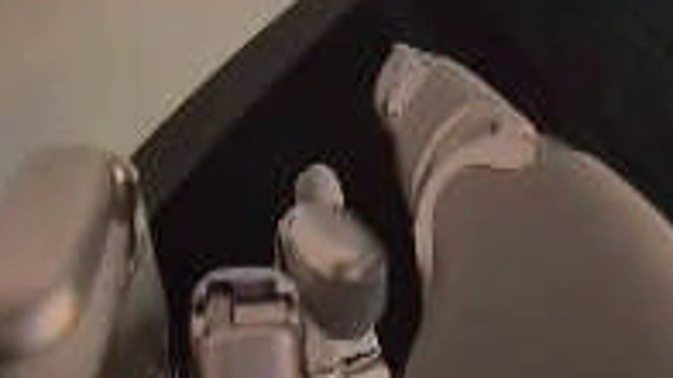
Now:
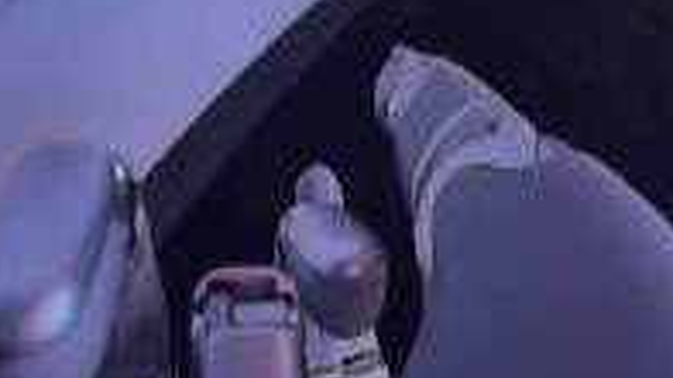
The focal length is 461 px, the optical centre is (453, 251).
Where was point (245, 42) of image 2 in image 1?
[224, 38]
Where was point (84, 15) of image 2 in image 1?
[61, 5]
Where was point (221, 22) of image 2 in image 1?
[199, 17]
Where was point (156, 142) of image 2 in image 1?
[134, 130]
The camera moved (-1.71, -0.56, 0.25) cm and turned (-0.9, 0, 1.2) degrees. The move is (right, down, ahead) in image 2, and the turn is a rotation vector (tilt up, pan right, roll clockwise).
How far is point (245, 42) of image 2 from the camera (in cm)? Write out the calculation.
Match in image 1: (224, 38)
Lens distortion: too large to triangulate
Estimated depth ≈ 22.1 cm
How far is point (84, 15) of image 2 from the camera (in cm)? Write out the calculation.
Match in image 1: (61, 5)
Lens distortion: too large to triangulate
Estimated depth ≈ 10.9 cm
